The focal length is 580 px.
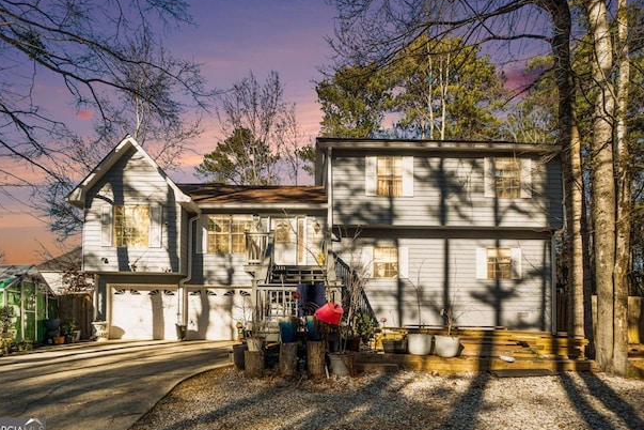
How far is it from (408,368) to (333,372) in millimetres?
1727

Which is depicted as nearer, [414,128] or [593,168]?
[593,168]

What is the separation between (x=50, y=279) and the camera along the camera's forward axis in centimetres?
2973

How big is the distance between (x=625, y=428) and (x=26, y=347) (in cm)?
1493

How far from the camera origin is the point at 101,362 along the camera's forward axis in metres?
13.4

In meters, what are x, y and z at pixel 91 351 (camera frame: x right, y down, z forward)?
(-6.27, 3.70, 15.64)

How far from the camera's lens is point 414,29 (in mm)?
13232

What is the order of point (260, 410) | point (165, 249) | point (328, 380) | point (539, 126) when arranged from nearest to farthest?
point (260, 410)
point (328, 380)
point (165, 249)
point (539, 126)

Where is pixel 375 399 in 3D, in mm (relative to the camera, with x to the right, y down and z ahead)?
(903, 3116, 9753)

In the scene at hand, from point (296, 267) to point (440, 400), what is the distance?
29.2ft

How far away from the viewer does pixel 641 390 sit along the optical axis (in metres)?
10.3

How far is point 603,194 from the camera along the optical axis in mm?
12135

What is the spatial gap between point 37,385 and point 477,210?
13.2 meters

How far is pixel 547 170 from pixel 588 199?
1009 cm

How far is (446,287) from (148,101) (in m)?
11.3

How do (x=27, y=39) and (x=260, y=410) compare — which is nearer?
(x=260, y=410)

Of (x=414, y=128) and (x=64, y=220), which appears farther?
(x=414, y=128)

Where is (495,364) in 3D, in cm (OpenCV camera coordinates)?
(359, 309, 1196)

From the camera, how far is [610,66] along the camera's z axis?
12.0m

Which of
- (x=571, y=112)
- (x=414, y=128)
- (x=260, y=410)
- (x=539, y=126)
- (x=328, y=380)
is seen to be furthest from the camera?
(x=414, y=128)

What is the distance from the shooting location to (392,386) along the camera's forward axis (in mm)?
10599

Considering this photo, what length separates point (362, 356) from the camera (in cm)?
1181

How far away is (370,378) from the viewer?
11129 millimetres
